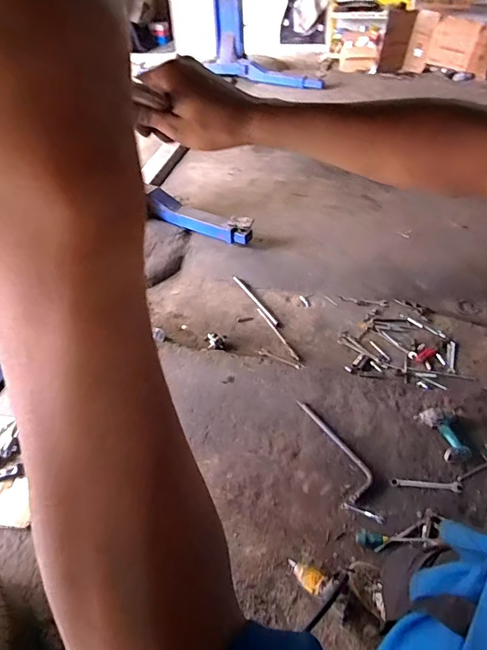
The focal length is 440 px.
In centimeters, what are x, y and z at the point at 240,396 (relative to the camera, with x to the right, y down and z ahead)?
(-1.5, 31.1, 191.7)

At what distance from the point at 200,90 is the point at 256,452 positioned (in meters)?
1.52

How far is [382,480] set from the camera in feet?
5.12

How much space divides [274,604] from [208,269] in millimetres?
1821

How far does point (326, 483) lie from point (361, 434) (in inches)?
9.81

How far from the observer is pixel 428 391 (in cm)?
186.9

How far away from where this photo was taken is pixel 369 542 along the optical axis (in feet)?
4.58

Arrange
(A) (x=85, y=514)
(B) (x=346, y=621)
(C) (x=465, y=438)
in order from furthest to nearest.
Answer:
(C) (x=465, y=438)
(B) (x=346, y=621)
(A) (x=85, y=514)

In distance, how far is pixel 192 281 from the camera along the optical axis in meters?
2.64

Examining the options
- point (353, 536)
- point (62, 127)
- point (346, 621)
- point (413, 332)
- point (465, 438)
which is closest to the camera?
point (62, 127)

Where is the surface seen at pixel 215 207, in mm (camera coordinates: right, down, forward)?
(-178, -752, 2839)

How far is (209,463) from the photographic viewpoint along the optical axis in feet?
5.53

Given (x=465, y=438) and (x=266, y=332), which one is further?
(x=266, y=332)

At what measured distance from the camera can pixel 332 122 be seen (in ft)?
1.27

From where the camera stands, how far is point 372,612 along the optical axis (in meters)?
1.24

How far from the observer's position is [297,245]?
2696 millimetres

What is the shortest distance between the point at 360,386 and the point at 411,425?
0.28m

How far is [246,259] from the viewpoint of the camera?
2.70m

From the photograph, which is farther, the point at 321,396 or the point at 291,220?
the point at 291,220

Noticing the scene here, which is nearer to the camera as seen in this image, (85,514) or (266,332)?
(85,514)

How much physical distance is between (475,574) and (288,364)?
1611mm

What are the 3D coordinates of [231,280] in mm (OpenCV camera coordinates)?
(-70, -263, 2625)

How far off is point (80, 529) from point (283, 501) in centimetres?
150.8
